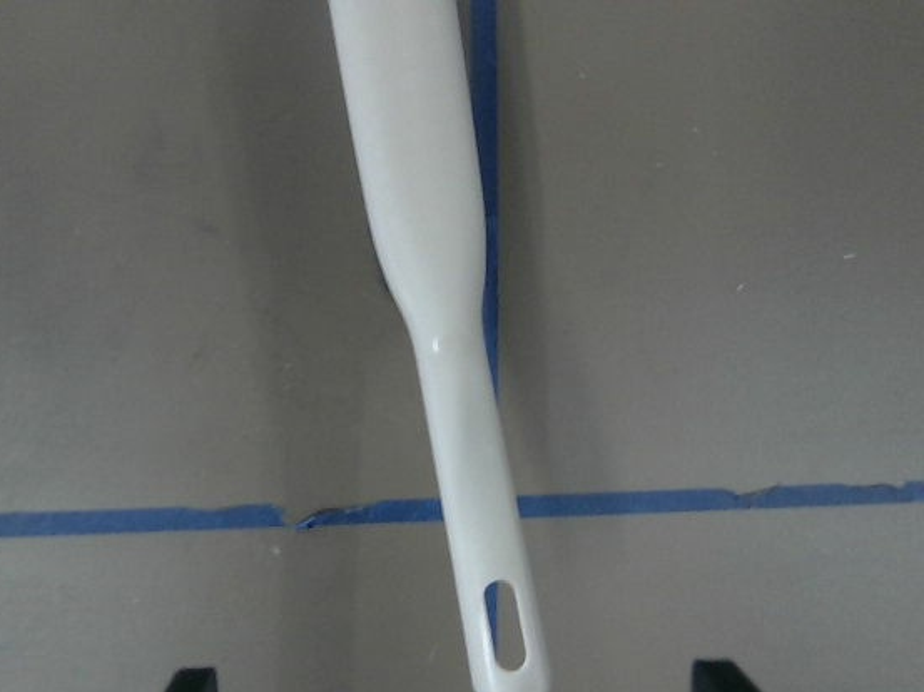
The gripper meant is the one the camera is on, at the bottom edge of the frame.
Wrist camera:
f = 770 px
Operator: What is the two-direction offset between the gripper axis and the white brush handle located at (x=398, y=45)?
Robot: left: 1.1 cm / up: 16.1 cm
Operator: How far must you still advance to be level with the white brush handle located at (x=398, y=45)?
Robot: 9.4 cm
